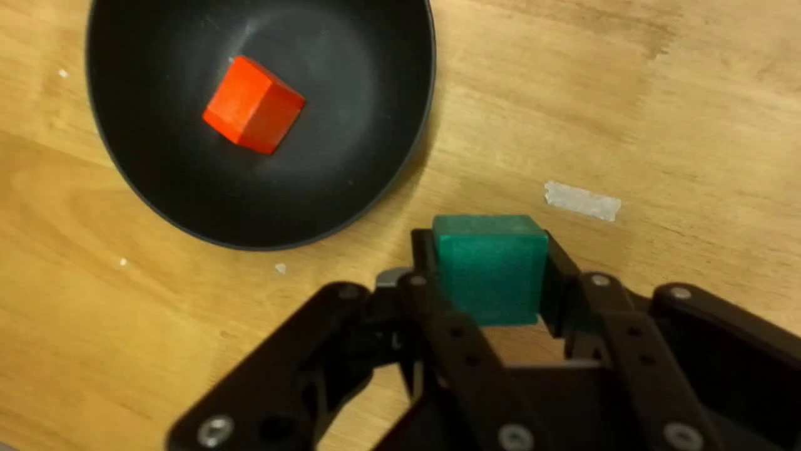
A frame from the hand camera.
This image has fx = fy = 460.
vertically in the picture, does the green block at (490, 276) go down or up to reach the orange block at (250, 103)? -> up
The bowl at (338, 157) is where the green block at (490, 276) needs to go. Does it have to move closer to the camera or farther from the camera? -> farther
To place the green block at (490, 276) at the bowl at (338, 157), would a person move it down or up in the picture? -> up
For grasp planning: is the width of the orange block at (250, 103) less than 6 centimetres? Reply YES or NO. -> YES
